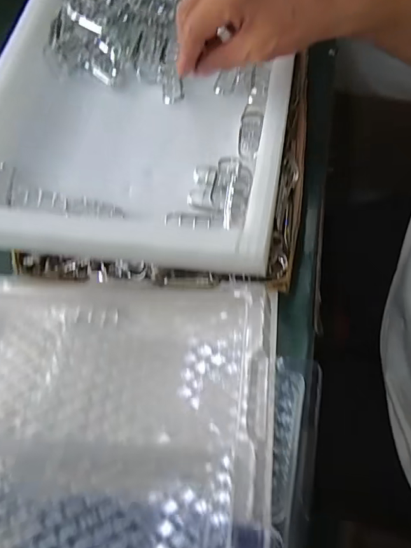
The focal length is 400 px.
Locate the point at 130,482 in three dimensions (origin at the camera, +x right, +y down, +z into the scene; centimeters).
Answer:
(-4.5, 13.6, 29.6)

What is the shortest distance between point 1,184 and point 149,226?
0.15m

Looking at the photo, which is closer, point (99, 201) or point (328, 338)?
point (99, 201)

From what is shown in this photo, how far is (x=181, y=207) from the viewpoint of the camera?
359mm

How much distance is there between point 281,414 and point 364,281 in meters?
0.64

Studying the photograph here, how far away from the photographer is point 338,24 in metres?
0.29

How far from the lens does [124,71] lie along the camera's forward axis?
0.42 meters

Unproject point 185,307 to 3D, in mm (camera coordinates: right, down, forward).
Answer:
(-12, 25, 338)

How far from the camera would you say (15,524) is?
29.8 cm

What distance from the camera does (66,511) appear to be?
0.30 meters

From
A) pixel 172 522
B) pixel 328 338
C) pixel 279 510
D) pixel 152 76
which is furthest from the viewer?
pixel 328 338

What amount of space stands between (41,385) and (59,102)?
10.42 inches

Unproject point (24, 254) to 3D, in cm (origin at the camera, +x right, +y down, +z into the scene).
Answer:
(-15.2, -2.1, 39.3)

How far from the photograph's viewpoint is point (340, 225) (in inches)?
35.75

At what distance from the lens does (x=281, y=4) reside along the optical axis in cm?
28.0

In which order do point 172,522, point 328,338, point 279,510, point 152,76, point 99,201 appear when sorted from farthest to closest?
point 328,338 → point 152,76 → point 99,201 → point 279,510 → point 172,522

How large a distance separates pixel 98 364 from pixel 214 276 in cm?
11.3

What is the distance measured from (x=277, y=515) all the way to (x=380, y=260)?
711mm

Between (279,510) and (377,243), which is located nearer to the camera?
(279,510)

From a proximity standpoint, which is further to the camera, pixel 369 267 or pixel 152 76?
pixel 369 267

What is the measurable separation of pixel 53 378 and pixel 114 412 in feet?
0.17

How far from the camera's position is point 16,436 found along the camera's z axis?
12.45 inches

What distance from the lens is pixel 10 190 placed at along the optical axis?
391 millimetres
